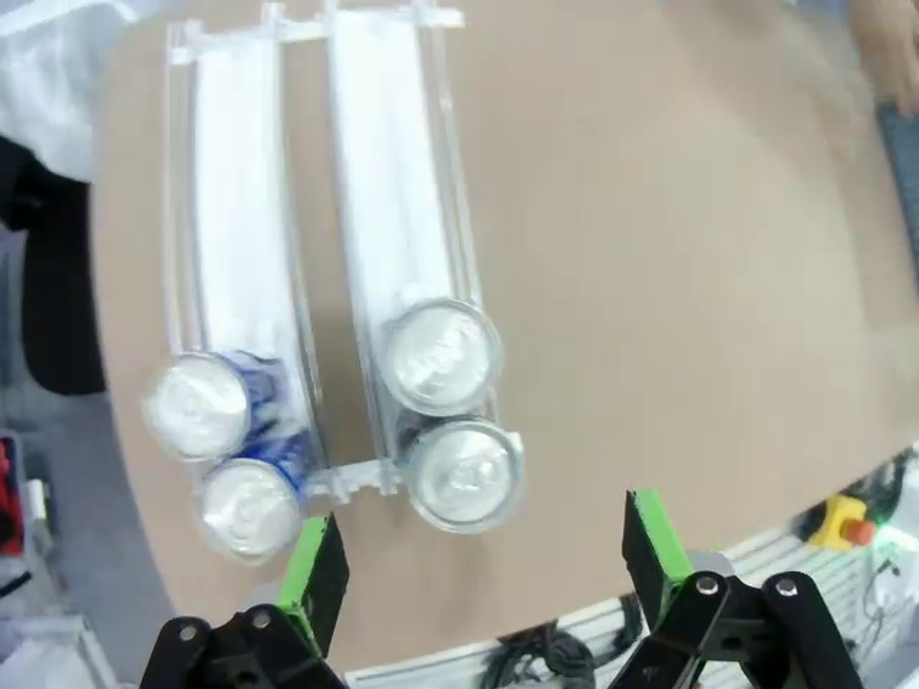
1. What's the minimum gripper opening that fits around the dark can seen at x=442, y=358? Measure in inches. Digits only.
2.1
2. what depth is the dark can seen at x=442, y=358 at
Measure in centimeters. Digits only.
22.7
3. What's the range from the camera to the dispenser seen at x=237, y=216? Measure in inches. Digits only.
13.6
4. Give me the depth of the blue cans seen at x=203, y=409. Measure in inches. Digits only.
8.5
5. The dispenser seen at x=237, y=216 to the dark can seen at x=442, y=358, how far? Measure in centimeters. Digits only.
22.7
